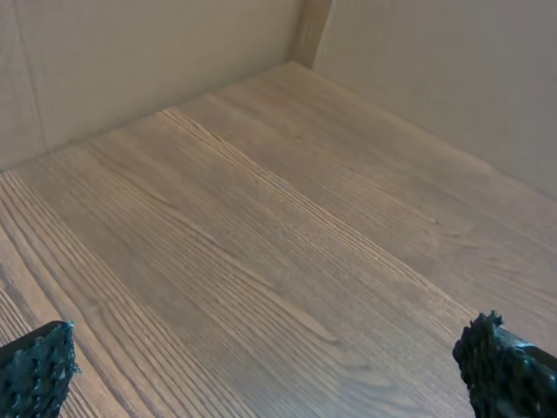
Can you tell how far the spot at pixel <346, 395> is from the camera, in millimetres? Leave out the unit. 375
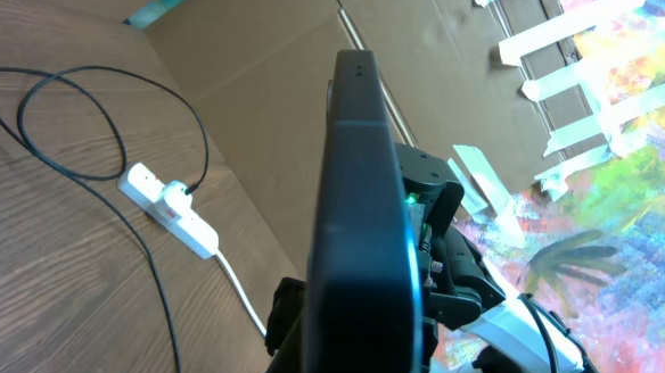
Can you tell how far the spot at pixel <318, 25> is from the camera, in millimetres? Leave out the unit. 866
